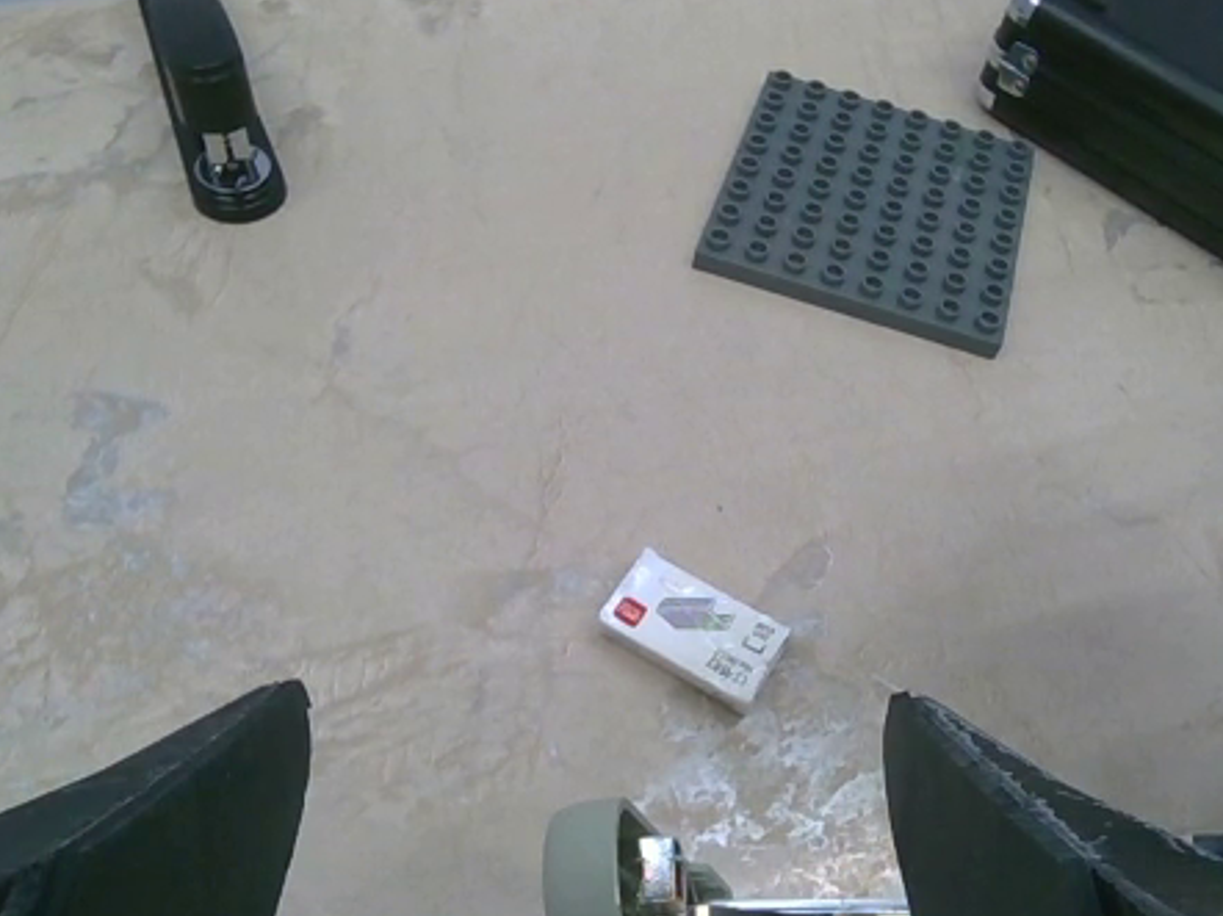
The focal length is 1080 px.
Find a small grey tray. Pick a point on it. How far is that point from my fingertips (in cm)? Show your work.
Where the fingertips would meet: pixel (594, 724), depth: about 14.8 cm
Small grey tray: pixel (872, 211), depth: about 45.5 cm
Ahead = object depth - fingertip depth = 45.5 - 14.8 = 30.7 cm
Right of the fingertips: about 10.1 cm
Down from the fingertips: about -16.6 cm
Straight-line distance = sqrt(ahead^2 + right^2 + down^2) = sqrt(30.7^2 + 10.1^2 + (-16.6)^2) = 36.3 cm
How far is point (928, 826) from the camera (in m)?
0.126
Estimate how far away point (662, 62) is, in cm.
50.5
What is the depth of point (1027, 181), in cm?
47.7
